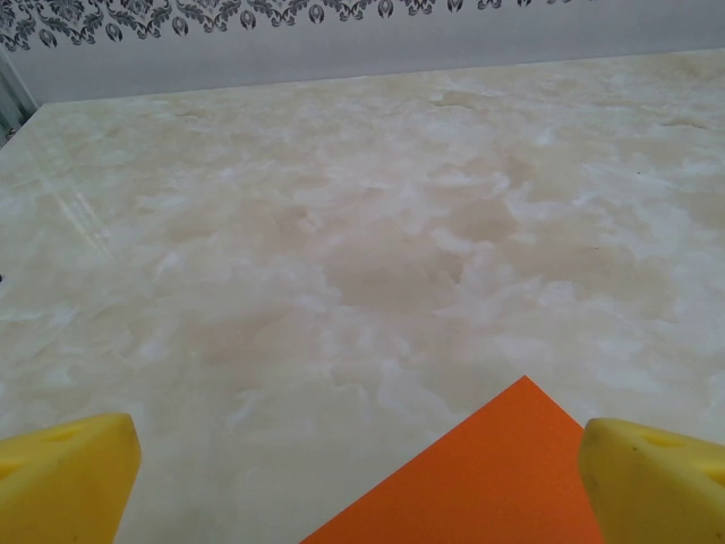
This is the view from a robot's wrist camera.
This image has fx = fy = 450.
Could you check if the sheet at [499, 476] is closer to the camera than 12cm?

Nope.

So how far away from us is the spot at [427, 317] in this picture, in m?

Looks like 0.210m.

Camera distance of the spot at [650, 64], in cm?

36.8cm.

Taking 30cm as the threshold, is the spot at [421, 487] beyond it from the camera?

Nope.

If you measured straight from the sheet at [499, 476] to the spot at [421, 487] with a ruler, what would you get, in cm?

My estimate is 2.8cm.

